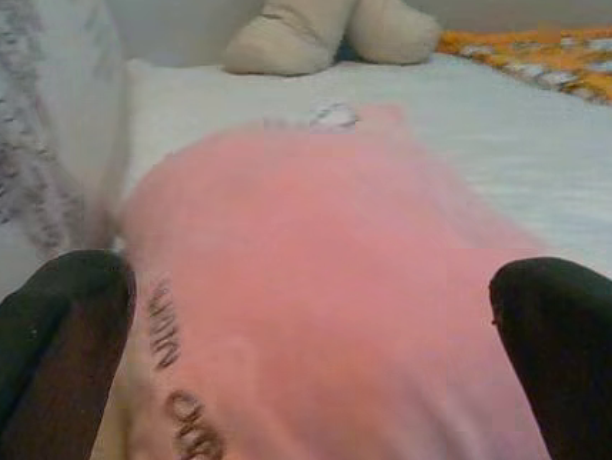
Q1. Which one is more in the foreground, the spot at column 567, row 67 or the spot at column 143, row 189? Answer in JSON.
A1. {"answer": "spot at column 143, row 189"}

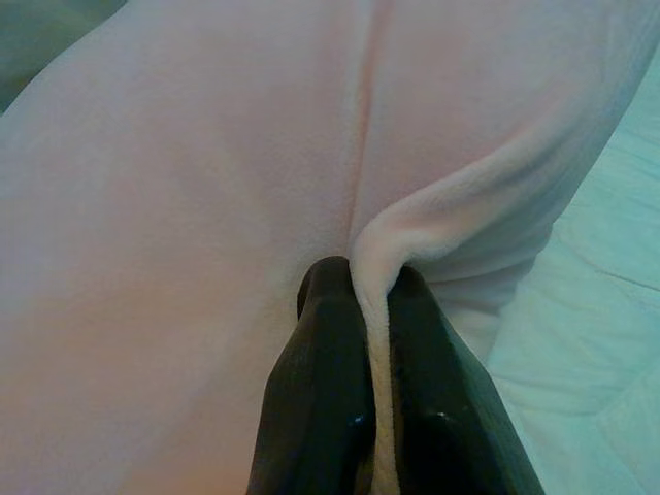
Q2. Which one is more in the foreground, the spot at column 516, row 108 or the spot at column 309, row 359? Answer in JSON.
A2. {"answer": "spot at column 309, row 359"}

